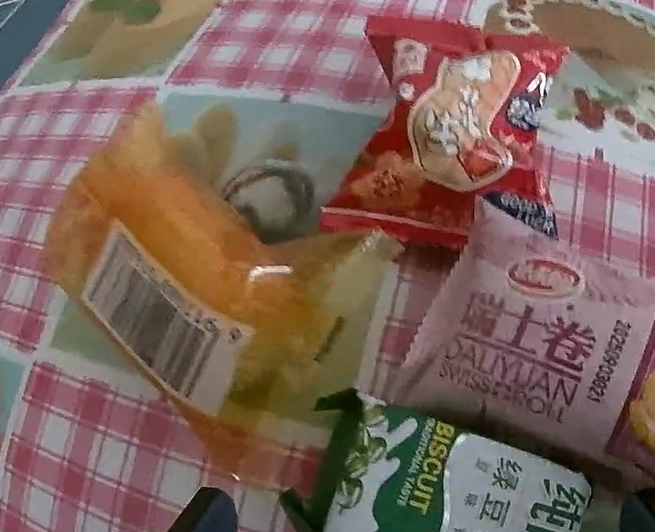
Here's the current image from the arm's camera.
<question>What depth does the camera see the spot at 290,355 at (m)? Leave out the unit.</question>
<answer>0.120</answer>
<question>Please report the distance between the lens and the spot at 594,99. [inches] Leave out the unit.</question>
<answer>6.9</answer>
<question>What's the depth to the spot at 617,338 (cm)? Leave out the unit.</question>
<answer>9.3</answer>
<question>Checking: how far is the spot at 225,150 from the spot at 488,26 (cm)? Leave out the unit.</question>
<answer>12.9</answer>
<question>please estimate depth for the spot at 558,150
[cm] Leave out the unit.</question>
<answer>16.7</answer>
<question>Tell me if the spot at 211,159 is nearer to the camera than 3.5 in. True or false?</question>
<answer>false</answer>
